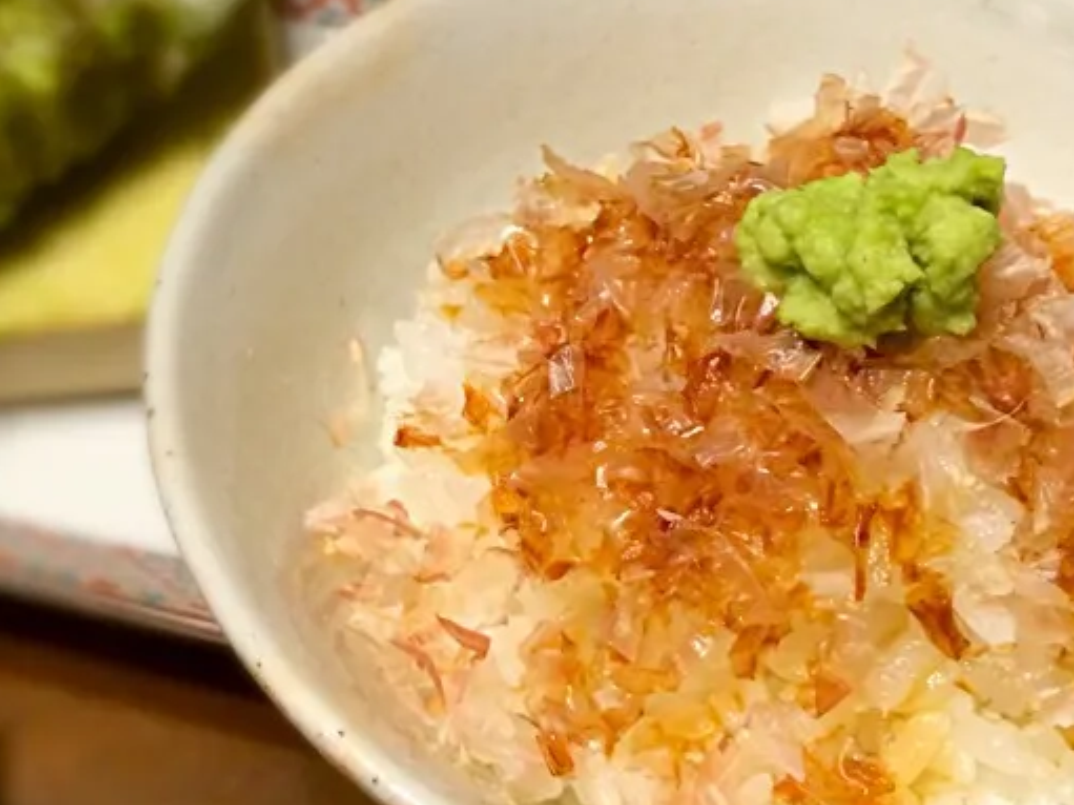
**Quick one: depth of the green wasabi paste?
[1] 5.5 inches
[2] 10.0 inches
[3] 1.6 inches
[4] 3.0 inches**
2

**Longest visible extent of the green wasabi paste?
[1] 0.5 inches
[2] 0.9 inches**
2

